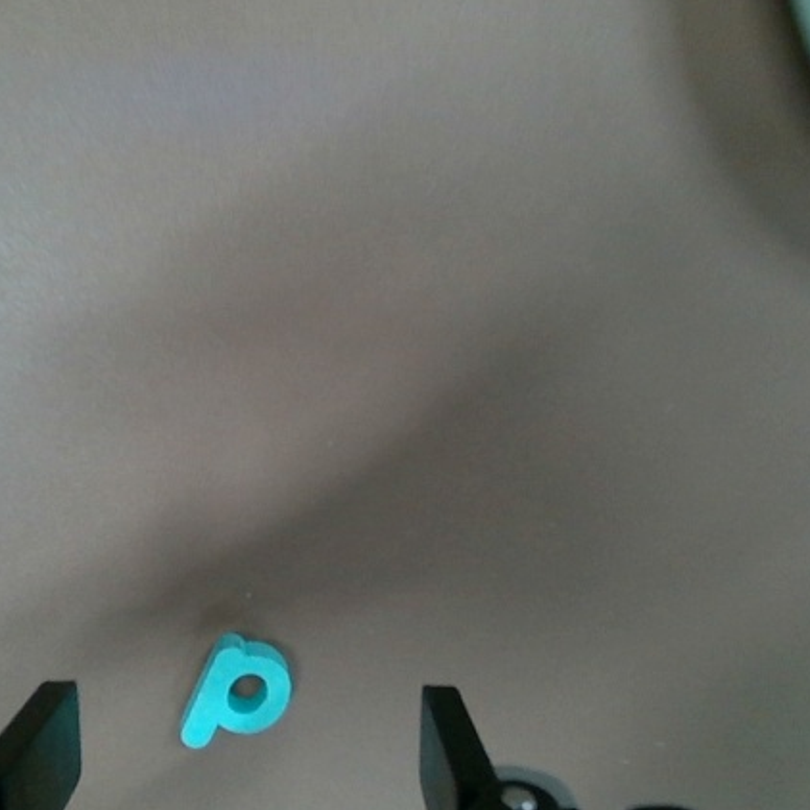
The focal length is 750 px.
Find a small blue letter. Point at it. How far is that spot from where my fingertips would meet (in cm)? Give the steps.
Where the fingertips would meet: at (255, 714), depth ≈ 16.4 cm
Small blue letter: at (237, 657), depth ≈ 20.0 cm
Forward = object depth - fingertip depth = 20.0 - 16.4 = 3.6 cm
Right of the fingertips ≈ -0.7 cm
Down from the fingertips ≈ -0.2 cm
Straight-line distance = sqrt(forward^2 + right^2 + down^2) = sqrt(3.6^2 + (-0.7)^2 + (-0.2)^2) = 3.7 cm
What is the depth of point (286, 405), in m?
0.196
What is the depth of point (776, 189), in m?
0.205
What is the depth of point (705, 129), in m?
0.198
